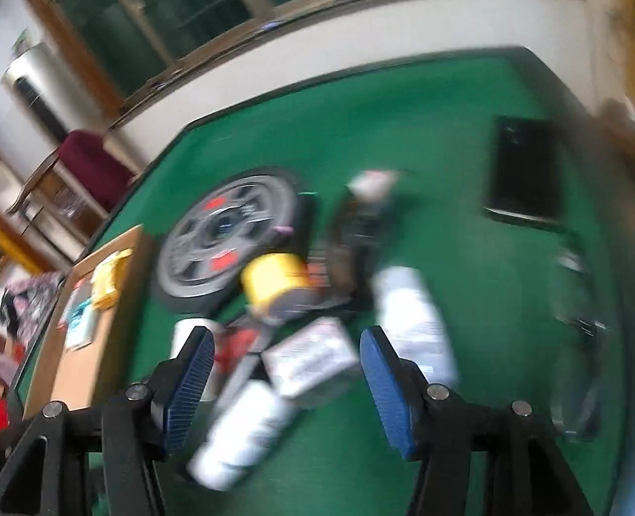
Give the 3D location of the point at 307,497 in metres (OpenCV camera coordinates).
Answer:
(-0.002, 0.145, 0.144)

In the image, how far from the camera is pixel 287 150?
0.416 m

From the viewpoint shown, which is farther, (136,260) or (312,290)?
(136,260)

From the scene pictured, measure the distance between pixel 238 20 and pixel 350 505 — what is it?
1704 mm

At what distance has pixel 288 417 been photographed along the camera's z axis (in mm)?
172

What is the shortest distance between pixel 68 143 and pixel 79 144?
1.88 inches

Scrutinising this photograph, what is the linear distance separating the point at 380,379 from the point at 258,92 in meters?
1.469

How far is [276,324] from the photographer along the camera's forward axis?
22.0cm

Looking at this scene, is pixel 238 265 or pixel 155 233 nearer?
pixel 238 265

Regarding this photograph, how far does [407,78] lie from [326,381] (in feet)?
1.568

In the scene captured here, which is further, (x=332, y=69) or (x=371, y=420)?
(x=332, y=69)

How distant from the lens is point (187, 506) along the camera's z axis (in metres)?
0.155

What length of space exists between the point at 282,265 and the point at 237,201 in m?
0.204

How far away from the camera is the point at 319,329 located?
17.7 cm

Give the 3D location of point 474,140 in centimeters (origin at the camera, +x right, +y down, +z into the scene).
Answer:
(17.2, -12.4, 28.2)

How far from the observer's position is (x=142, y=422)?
6.2 centimetres

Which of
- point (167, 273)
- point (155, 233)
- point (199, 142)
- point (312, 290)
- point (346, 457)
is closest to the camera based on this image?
point (346, 457)

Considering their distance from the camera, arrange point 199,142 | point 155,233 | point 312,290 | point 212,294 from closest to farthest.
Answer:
point 312,290 → point 212,294 → point 155,233 → point 199,142

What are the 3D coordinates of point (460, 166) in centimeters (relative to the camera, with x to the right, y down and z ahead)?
(14.0, -8.7, 26.5)

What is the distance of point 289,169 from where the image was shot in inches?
14.91

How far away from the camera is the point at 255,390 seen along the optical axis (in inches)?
6.77

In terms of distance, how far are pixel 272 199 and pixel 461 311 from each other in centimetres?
24.3

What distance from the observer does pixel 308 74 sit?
1.158 m
